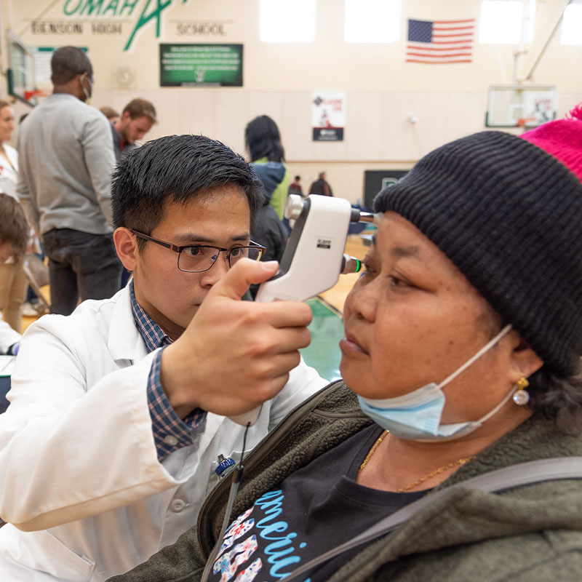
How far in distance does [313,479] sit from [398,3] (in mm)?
11954

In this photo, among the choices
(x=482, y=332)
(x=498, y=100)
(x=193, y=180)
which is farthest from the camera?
(x=498, y=100)

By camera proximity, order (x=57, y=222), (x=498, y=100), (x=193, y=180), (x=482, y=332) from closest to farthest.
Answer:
(x=482, y=332), (x=193, y=180), (x=57, y=222), (x=498, y=100)

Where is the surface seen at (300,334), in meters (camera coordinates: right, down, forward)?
(0.01, 0.06, 0.82)

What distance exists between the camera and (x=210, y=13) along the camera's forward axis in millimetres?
11172

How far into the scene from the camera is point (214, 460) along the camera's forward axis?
1255 millimetres

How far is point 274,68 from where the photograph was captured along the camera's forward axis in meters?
11.6

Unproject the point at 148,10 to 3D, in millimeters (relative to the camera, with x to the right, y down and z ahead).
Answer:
(-2754, -5431, 11047)

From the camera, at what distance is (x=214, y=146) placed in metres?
1.40

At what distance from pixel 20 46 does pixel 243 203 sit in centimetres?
891

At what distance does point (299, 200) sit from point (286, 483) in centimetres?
56

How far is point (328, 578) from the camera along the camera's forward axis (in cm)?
81

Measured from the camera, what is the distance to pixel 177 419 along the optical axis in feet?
2.64

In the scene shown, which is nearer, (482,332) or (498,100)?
(482,332)

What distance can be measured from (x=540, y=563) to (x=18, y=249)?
3003 mm

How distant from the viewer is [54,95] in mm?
3029

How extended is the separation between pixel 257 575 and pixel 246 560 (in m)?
0.05

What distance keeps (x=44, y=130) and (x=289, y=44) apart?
956cm

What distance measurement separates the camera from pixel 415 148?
39.9 feet

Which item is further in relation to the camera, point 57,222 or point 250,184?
point 57,222

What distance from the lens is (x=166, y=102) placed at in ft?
37.8

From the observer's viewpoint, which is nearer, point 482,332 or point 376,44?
point 482,332

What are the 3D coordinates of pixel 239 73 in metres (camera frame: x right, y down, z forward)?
(-1.03, -4.37, 11.45)
